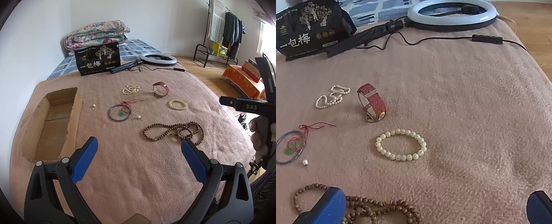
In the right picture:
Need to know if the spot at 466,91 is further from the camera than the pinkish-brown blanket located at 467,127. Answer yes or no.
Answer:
Yes
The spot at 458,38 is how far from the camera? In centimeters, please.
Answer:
48.4 cm
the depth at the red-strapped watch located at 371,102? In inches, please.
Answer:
12.1 in
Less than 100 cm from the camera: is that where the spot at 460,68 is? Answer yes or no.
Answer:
Yes
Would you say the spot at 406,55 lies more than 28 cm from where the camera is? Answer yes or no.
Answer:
Yes
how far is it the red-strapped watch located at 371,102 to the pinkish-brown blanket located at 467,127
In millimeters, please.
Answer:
140 mm
